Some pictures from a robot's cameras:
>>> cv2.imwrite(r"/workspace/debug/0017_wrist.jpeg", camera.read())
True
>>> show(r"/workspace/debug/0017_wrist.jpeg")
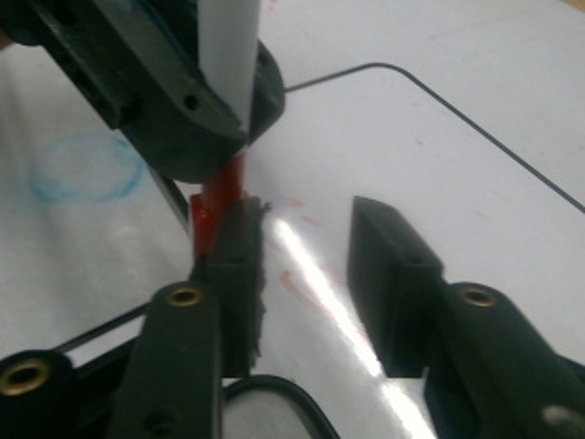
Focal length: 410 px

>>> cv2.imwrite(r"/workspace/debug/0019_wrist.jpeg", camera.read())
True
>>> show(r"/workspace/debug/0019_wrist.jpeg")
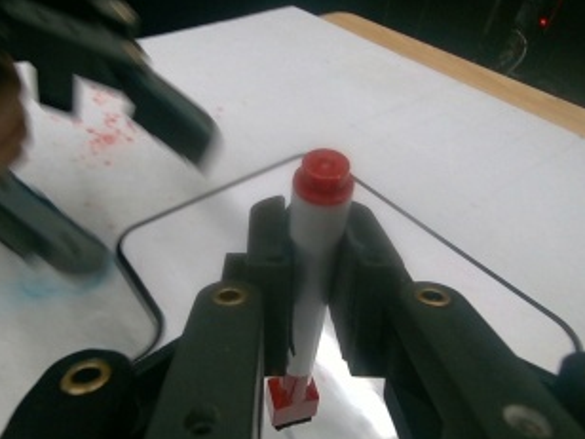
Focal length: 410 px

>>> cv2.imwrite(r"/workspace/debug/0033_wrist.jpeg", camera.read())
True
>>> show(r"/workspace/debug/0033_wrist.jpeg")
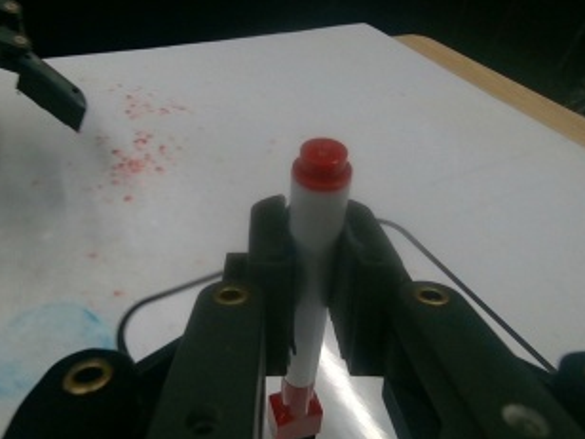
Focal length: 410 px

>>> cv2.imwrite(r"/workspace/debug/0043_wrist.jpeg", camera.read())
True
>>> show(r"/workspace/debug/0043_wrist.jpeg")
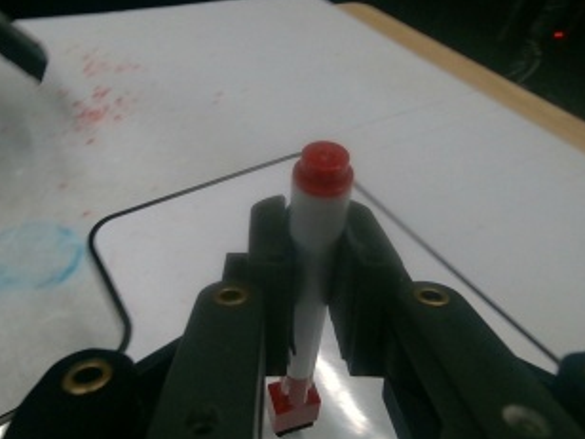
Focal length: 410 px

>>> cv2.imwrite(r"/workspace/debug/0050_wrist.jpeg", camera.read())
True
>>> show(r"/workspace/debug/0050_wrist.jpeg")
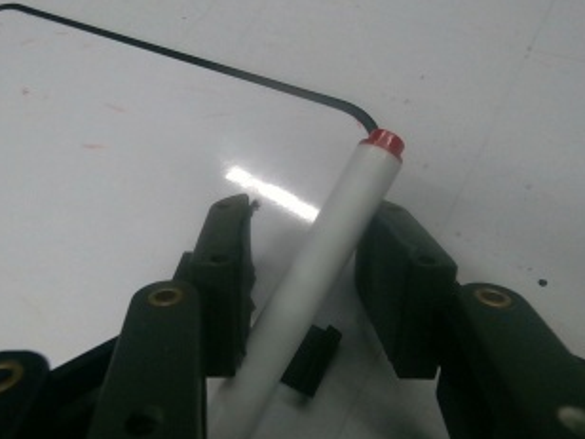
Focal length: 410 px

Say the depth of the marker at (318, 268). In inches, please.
Roughly 3.4 inches
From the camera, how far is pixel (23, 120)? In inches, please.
Roughly 6.0 inches
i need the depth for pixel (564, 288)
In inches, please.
Roughly 4.0 inches
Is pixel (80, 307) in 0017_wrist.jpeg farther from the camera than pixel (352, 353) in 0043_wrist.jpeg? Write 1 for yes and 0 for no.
1
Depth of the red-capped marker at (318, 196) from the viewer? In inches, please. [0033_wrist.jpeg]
Roughly 3.1 inches
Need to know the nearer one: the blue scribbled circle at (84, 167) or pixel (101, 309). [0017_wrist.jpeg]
Pixel (101, 309)
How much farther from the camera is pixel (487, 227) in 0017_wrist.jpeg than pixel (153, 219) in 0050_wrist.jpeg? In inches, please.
2.3 inches
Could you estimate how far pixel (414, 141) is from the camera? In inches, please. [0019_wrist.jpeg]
Roughly 13.1 inches
